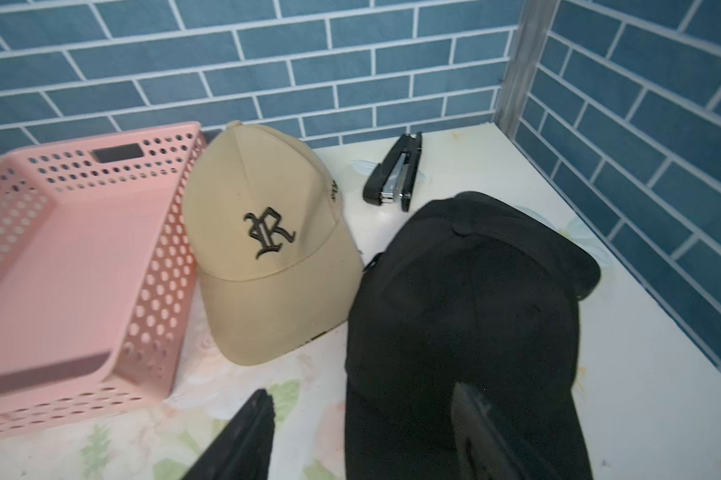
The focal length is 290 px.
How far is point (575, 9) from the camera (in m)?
0.38
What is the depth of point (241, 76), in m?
0.43
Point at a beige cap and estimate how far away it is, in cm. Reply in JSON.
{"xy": [265, 234], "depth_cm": 28.5}
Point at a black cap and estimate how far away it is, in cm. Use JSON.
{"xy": [466, 300], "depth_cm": 19.2}
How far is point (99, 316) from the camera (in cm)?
30.9
